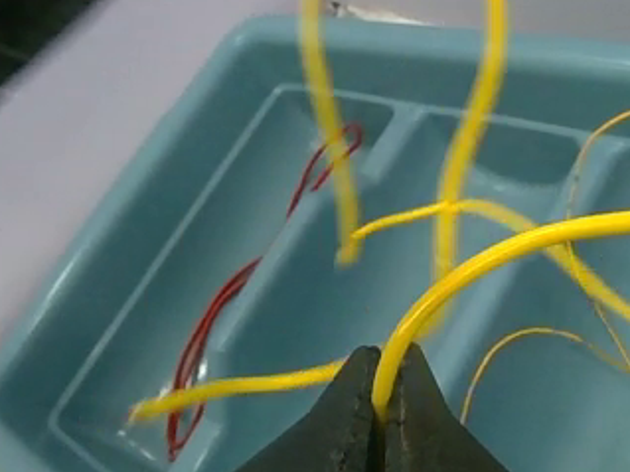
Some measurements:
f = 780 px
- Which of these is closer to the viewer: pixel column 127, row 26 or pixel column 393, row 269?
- pixel column 393, row 269
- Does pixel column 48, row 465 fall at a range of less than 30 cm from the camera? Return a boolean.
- false
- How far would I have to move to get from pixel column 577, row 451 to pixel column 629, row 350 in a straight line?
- 4.9 cm
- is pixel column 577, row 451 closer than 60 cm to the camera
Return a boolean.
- true
